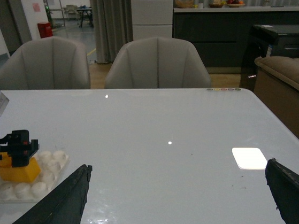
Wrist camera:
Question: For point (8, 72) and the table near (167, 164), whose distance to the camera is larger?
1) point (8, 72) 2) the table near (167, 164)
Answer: 1)

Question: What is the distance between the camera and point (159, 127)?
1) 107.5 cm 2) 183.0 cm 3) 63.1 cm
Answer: 3)

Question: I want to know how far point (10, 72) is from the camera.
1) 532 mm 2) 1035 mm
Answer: 2)

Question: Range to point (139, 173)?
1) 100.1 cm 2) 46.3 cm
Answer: 2)

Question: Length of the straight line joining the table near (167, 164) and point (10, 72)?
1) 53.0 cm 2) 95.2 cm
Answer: 2)

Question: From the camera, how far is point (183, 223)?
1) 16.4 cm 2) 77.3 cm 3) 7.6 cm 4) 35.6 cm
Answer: 4)

